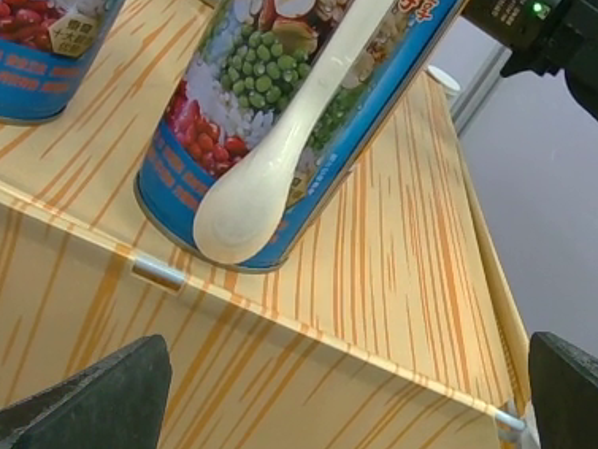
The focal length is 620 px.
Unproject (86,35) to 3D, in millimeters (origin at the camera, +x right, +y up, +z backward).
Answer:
(-68, 61, -211)

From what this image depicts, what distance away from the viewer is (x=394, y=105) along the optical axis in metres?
0.200

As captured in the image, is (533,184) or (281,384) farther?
(533,184)

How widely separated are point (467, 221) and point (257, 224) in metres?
0.195

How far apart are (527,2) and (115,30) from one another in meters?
0.223

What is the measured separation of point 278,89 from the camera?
0.604ft

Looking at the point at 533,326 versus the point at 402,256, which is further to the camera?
the point at 533,326

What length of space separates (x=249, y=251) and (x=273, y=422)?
0.065 metres

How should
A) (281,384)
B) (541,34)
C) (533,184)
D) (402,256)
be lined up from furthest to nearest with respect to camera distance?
(533,184) > (541,34) > (402,256) > (281,384)

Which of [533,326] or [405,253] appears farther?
[533,326]

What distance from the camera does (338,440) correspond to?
0.221m

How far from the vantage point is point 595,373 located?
104mm

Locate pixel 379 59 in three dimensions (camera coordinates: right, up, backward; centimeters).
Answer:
(2.4, 4.8, -18.1)

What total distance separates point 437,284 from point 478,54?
0.716 m

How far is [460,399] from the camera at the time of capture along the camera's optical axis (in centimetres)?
20.5

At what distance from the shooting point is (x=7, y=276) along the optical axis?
0.631 ft

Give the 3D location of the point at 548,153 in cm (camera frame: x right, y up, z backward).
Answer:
(36.3, 10.4, -88.0)

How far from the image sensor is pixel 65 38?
206 mm

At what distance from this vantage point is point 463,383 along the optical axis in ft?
0.778

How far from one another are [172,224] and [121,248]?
2.9 centimetres

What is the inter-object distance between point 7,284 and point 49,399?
0.098 m

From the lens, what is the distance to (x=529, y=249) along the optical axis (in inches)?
35.10

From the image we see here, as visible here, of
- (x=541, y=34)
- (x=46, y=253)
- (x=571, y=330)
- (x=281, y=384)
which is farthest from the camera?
(x=571, y=330)
